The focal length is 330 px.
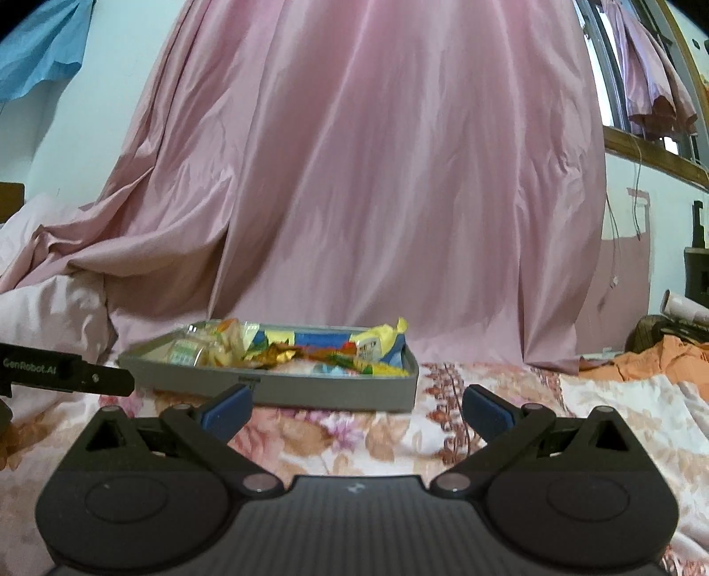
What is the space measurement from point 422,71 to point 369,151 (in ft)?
0.646

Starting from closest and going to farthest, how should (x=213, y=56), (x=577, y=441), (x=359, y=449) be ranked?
(x=577, y=441) < (x=359, y=449) < (x=213, y=56)

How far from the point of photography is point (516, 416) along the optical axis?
9.0cm

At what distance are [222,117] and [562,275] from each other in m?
0.765

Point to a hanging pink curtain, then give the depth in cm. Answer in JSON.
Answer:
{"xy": [377, 177], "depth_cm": 55.6}

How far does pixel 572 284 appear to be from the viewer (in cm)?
56.3

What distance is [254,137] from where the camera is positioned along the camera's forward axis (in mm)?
485

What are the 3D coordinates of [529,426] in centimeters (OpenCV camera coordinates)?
(4.7, 3.2, 7.7)

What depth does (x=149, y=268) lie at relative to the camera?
1.430 ft

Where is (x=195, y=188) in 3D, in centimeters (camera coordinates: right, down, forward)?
(-30.9, -22.8, 54.3)

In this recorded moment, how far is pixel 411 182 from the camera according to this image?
539 millimetres

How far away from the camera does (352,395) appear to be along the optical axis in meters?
0.310

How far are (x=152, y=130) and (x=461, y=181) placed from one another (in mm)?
609

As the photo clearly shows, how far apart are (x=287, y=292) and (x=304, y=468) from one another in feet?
1.242

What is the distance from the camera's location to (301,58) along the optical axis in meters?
0.486

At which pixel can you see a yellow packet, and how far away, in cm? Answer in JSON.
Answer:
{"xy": [377, 339], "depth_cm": 48.0}

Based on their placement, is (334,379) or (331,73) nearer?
(334,379)

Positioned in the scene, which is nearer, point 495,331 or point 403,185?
point 403,185

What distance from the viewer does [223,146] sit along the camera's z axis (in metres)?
0.571
